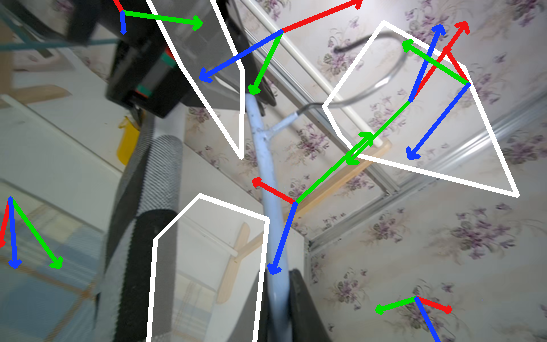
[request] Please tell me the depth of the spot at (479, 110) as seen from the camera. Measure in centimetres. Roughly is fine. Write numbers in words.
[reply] Fifty-three centimetres
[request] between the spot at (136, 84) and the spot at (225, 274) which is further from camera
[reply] The spot at (225, 274)
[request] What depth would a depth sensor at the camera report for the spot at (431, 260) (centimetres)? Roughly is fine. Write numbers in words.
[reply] Fifty centimetres
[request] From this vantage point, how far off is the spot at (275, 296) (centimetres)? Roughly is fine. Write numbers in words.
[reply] Seven centimetres
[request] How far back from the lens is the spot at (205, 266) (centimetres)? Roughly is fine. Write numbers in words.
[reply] Forty-seven centimetres
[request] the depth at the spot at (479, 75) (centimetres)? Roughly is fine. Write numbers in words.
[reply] Fifty centimetres
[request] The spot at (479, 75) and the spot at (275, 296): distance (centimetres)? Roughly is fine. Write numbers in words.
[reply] Seventy-four centimetres
